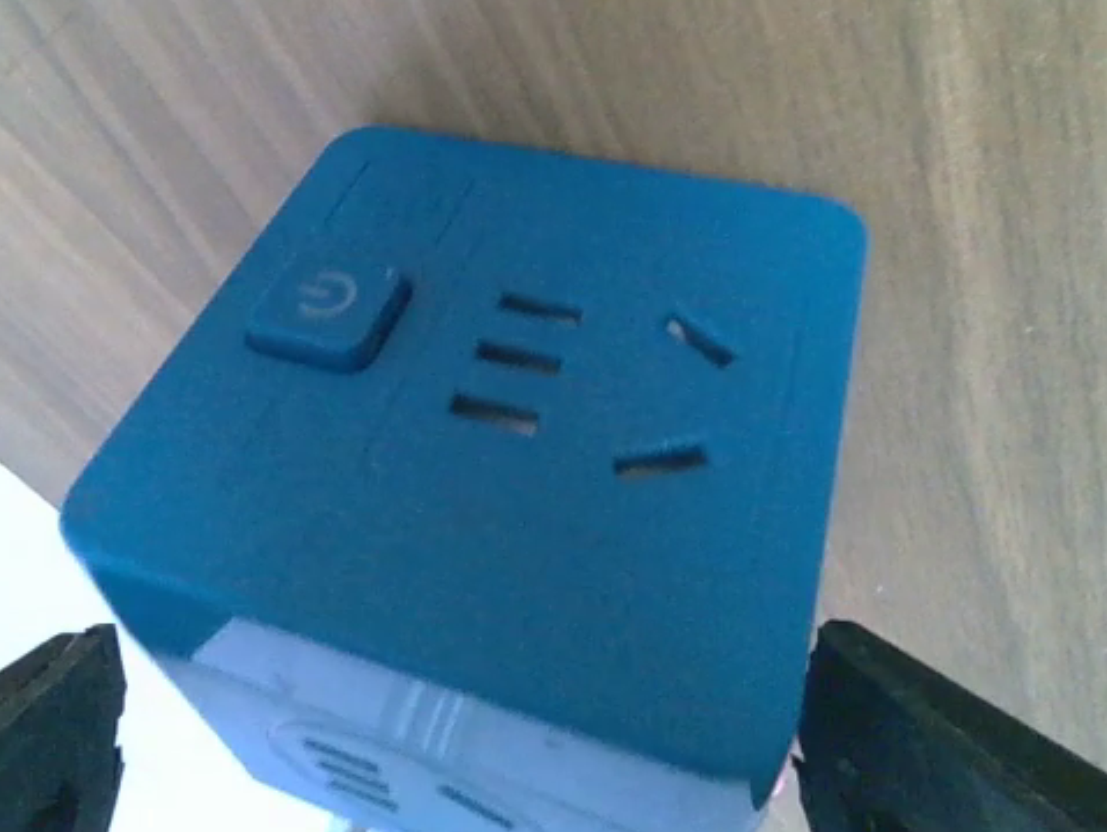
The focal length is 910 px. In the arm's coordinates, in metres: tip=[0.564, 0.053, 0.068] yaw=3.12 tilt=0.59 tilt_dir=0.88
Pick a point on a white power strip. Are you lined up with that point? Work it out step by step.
White power strip: at (570, 819)
Going straight down, the gripper lands at: (457, 680)
Error right in the image ≈ 0.015 m
Error up in the image ≈ 0.017 m (measured in the arm's xy plane; from this camera angle, the point appears below the landing spot)
Image right, in the arm's axes = (cos(yaw), sin(yaw)) = (cos(3.12), sin(3.12)) = (-1.000, 0.022)
Image up, in the arm's axes = (-sin(yaw), cos(yaw)) = (-0.022, -1.000)
Move = error right × image right + error up × image up = 0.015 × (-1.000, 0.022) + 0.017 × (-0.022, -1.000) = (-0.015, -0.017) m
New position = tip + move = (0.564, 0.053) + (-0.015, -0.017) = (0.549, 0.036) m
Length of the move = √((-0.015)² + (-0.017)²) = 0.023 m
Lined up (within 0.02 m)? 0.023 ≥ 0.02, so no
